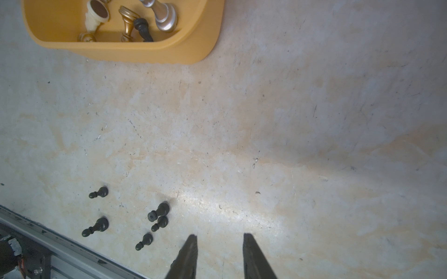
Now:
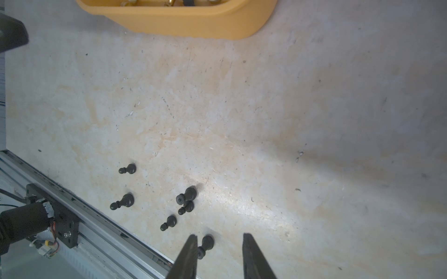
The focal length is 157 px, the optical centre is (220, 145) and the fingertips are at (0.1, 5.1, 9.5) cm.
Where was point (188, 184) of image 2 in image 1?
[160, 200]
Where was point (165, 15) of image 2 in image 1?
[120, 49]
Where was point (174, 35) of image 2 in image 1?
[134, 61]
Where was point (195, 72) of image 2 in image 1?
[157, 94]
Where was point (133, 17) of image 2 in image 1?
[91, 50]
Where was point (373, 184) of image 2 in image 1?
[316, 180]
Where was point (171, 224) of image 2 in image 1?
[147, 242]
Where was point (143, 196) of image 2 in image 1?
[117, 218]
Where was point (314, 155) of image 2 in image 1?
[267, 160]
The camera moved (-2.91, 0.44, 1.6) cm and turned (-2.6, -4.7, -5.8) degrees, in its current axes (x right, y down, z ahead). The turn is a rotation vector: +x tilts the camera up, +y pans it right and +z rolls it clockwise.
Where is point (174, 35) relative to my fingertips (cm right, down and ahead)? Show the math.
Match in image 1: (134, 61)
Lens distortion: small
Corrected for the turn = (134, 61) rotated by (2.6, 4.7, 5.8) degrees = (157, 47)
Shift in x = 157 - 174 = -17 px
Pixels from centre = 157 - 220 = -63 px
Depth = (focal length * move right - pixels from centre * move ahead) / shift = (157 * (-2.91) - (-63) * 1.6) / (-17) = (-456.87 - (-100.8)) / (-17) = -356.07 / (-17) = 20.9 cm
Right of the camera: about -6.2 cm
Down from the camera: about -13.8 cm
From the fingertips = (right, down, depth) - fingertips = (-6.2, -13.8, 20.9) - (0.1, 5.1, 9.5) = (-6.3, -18.9, 11.4) cm
If I closed now, would that point be between the fingertips? no
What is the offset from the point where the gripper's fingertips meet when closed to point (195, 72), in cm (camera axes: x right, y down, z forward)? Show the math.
Match in image 1: (157, 94)
Lens distortion: small
Corrected for the turn = (157, 94) rotated by (2.6, 4.7, 5.8) degrees = (176, 82)
Shift in x = 176 - 195 = -19 px
Pixels from centre = 176 - 220 = -44 px
Depth = (focal length * move right - pixels from centre * move ahead) / shift = (157 * (-2.91) - (-44) * 1.6) / (-19) = (-456.87 - (-70.4)) / (-19) = -386.47 / (-19) = 20.3 cm
Right of the camera: about -3.3 cm
Down from the camera: about -8.9 cm
From the fingertips = (right, down, depth) - fingertips = (-3.3, -8.9, 20.3) - (0.1, 5.1, 9.5) = (-3.4, -14.0, 10.8) cm
If I closed now, would that point be between the fingertips? no
